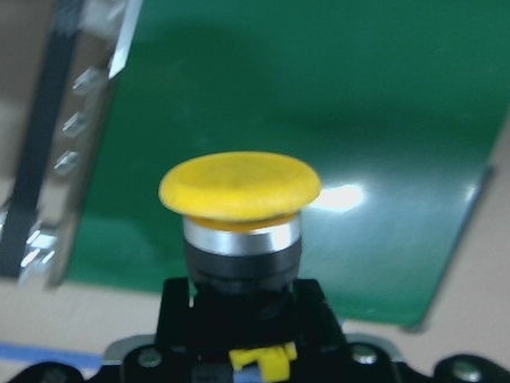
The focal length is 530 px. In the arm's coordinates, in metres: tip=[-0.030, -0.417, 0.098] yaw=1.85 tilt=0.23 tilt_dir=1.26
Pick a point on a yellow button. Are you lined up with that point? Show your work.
Yellow button: at (240, 189)
Spot straight below the gripper: (214, 254)
Gap right in the picture ≈ -0.006 m (as if seen from straight overhead; perspective puts the point's pixel right of the landing spot)
Gap up in the picture ≈ 0.048 m
Picture right, in the arm's axes = (cos(yaw), sin(yaw)) = (cos(1.85), sin(1.85)) = (-0.276, 0.961)
Picture up, in the arm's axes = (-sin(yaw), cos(yaw)) = (-0.961, -0.276)
Move = gap right × picture right + gap up × picture up = -0.006 × (-0.276, 0.961) + 0.048 × (-0.961, -0.276) = (-0.044, -0.019) m
Goal = tip + move = (-0.030, -0.417) + (-0.044, -0.019) = (-0.074, -0.436) m
Length of the move = √((-0.044)² + (-0.019)²) = 0.048 m
Lined up (within 0.02 m)? 0.048 ≥ 0.02, so no
